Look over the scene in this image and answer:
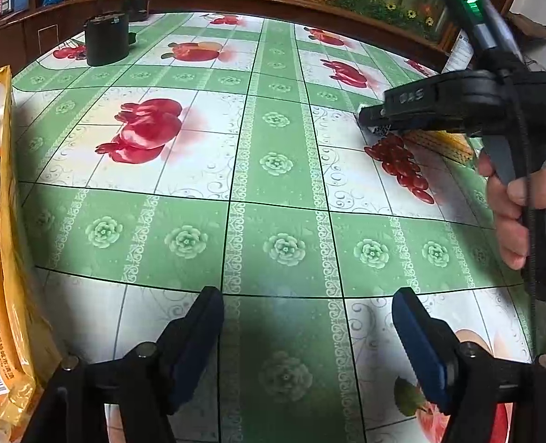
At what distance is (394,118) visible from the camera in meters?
0.170

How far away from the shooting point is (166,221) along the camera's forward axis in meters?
0.150

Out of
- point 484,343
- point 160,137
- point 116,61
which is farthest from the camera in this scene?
point 116,61

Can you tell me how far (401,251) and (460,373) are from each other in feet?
0.360

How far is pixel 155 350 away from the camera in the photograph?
7.6cm

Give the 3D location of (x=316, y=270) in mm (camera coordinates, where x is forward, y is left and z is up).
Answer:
(147, -22, -26)

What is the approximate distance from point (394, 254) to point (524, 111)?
11.3 centimetres

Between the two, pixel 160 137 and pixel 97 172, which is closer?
pixel 97 172

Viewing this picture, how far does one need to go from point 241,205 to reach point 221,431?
11.8cm

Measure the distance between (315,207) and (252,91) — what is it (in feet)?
0.489

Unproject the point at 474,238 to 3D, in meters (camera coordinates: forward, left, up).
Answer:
(0.186, -0.157, -0.014)

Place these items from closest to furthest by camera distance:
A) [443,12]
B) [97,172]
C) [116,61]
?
[97,172], [116,61], [443,12]

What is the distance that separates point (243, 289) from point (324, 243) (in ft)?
0.175

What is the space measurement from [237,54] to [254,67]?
0.046 metres

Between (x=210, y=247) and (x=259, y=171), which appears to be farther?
(x=259, y=171)

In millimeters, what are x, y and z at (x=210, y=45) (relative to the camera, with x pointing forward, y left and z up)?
(335, 92, 238)

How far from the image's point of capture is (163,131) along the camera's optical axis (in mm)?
197

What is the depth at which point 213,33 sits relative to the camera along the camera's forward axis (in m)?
0.375

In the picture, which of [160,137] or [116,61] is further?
[116,61]

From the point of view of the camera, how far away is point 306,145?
8.50 inches

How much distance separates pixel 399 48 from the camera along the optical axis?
1056mm

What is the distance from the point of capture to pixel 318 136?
0.226m

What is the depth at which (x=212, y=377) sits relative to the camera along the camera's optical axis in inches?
4.13
